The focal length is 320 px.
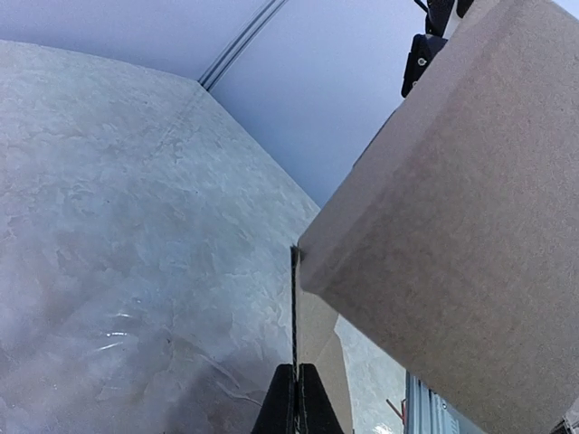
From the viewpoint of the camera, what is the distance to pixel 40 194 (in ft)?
0.64

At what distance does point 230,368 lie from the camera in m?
0.23

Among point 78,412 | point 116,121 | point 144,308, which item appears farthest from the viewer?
point 116,121

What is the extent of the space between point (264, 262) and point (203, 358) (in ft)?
0.55

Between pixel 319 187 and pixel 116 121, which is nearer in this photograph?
pixel 116 121

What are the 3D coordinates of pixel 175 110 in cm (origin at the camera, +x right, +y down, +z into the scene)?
(-19.2, -17.8, 49.0)

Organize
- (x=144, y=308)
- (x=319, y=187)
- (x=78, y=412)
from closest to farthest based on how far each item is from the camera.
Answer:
(x=78, y=412), (x=144, y=308), (x=319, y=187)

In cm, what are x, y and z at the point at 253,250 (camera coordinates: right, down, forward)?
(-4.3, 3.9, 37.1)

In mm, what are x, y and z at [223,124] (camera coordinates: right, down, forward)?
(-134, -188, 617)

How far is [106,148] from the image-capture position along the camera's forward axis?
0.29m

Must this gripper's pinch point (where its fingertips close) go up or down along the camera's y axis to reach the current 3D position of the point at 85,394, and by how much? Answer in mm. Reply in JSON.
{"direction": "down", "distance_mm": 48}

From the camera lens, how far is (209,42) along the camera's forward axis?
2.117 feet

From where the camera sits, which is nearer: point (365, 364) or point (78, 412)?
point (78, 412)

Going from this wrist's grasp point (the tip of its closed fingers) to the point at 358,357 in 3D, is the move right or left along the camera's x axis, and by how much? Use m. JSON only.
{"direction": "right", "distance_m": 0.083}

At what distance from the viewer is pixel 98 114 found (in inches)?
12.66

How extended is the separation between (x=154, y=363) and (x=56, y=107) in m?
0.29

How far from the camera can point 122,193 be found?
10.71 inches

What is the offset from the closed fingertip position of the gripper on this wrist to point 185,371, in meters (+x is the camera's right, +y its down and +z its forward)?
(-0.074, 0.055, 0.101)

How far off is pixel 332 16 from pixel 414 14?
19.4cm

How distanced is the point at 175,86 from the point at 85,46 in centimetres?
20.6

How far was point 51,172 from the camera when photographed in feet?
0.71

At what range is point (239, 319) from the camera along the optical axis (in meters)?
0.27

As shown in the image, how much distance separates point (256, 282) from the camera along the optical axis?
331mm

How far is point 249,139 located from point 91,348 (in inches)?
22.06

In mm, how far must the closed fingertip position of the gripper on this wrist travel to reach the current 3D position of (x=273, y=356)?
189

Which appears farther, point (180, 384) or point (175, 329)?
point (175, 329)
